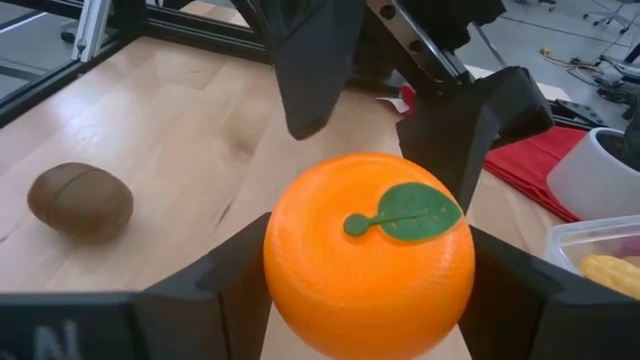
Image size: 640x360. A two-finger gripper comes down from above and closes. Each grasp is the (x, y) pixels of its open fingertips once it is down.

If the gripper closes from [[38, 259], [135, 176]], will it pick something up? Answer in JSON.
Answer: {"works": true}

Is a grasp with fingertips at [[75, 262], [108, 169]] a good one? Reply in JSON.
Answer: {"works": true}

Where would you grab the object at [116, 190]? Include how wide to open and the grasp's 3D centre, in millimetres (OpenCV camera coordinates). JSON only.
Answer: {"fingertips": [[23, 206], [147, 214]], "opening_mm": 85, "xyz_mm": [-173, 26, 241]}

